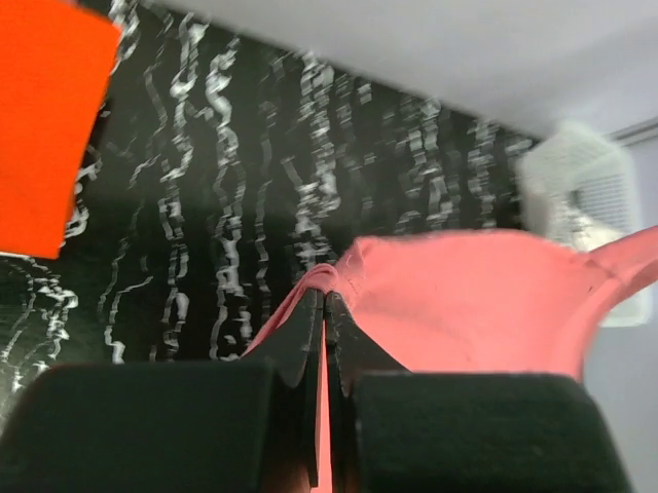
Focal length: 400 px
**What is the distance between the camera and the cloth at 463,308?**
The camera is 12.0 inches from the cloth at 463,308.

**How much is the distance from the spot at pixel 301,152 to the cloth at 463,308?**
Estimated: 11.9 inches.

**How far from the camera would you say the spot at pixel 322,157 is?**
The camera is 20.9 inches from the spot at pixel 322,157.

**Which lies at a shorter distance from the camera: the spot at pixel 16,223 or the spot at pixel 189,188?**
That would be the spot at pixel 16,223.

**The spot at pixel 8,378 to the spot at pixel 301,353, how far?**
14.5 inches

**Give the depth of the spot at pixel 8,378 relative to the camera.**
The depth is 13.1 inches.

**In terms of distance from the camera, does the spot at pixel 301,152 exceed the spot at pixel 42,300?**
yes

